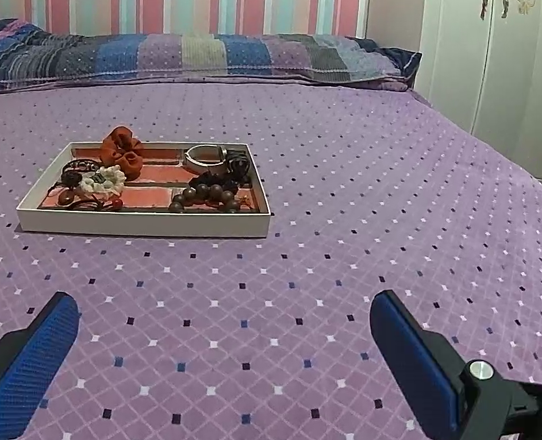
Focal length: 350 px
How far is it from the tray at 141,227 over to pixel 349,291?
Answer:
About 25.2 cm.
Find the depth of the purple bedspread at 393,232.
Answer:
About 47.9 cm.
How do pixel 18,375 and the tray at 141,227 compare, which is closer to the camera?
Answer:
Pixel 18,375.
